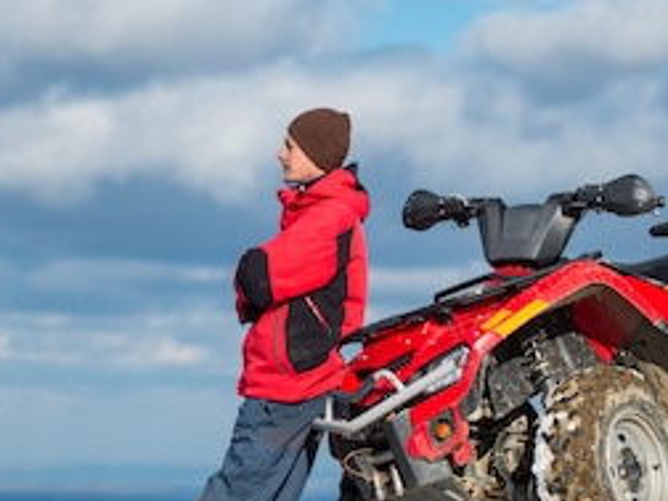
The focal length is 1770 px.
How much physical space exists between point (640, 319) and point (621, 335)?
18cm

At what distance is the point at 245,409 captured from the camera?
1032 cm

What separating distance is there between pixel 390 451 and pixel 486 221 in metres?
1.67

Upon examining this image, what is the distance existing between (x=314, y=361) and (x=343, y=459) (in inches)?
26.3

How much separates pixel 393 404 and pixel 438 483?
570 millimetres

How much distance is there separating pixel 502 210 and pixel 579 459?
186cm

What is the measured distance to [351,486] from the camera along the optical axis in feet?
36.9

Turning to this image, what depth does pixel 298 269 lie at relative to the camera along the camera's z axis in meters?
10.0

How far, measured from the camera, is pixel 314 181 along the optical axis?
10.5 metres

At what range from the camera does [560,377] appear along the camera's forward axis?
1044 cm

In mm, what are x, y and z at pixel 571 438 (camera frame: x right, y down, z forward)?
(1302, 1033, 9692)

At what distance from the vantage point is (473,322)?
10.1 m

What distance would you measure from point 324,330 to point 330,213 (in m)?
0.68

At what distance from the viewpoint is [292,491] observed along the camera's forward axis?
10612 millimetres

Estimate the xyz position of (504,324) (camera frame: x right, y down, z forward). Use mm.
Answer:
(953, 414, 9864)

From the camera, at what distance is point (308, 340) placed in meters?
10.2

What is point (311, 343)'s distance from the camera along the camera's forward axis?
10.3 meters

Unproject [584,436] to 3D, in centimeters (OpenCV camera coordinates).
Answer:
(137, 102, 968)
